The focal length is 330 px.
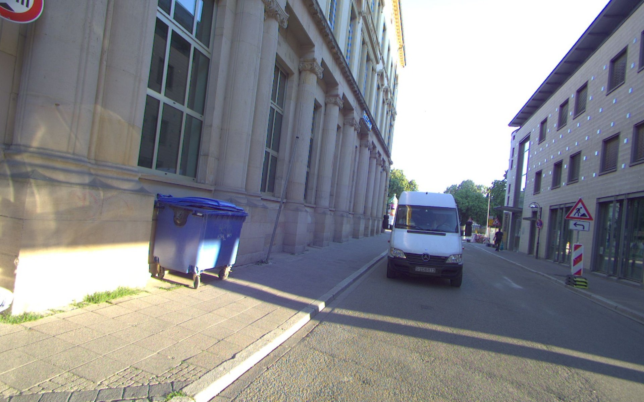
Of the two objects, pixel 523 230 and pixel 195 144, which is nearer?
pixel 195 144

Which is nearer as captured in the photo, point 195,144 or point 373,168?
point 195,144

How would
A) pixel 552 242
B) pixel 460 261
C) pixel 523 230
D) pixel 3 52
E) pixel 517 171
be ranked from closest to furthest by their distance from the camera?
pixel 3 52, pixel 460 261, pixel 552 242, pixel 523 230, pixel 517 171

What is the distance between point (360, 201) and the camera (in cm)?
2056

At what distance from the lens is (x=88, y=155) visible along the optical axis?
405 centimetres

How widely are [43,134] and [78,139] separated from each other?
0.31m

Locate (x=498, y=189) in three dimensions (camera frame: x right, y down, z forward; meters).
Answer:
(38.52, -4.35, 72.70)

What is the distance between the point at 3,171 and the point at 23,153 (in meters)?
0.25

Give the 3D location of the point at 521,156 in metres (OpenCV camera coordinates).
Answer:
(17.82, -4.61, 29.73)

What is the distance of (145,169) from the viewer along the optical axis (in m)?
5.54

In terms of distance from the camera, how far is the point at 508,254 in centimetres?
2453

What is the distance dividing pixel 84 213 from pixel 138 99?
1.61 m

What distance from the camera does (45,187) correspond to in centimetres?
338

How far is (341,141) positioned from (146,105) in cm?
1234

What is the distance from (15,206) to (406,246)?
7.23m

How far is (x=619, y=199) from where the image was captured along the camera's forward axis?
13600 millimetres

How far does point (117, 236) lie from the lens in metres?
4.22

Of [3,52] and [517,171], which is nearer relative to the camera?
[3,52]

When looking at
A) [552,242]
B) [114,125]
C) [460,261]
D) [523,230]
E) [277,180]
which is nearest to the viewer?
[114,125]

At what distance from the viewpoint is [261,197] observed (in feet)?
26.1

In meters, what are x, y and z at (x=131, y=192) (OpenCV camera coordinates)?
(-2.54, -0.23, 4.39)

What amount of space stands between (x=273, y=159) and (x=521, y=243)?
23.8 m

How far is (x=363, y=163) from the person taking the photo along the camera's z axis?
810 inches
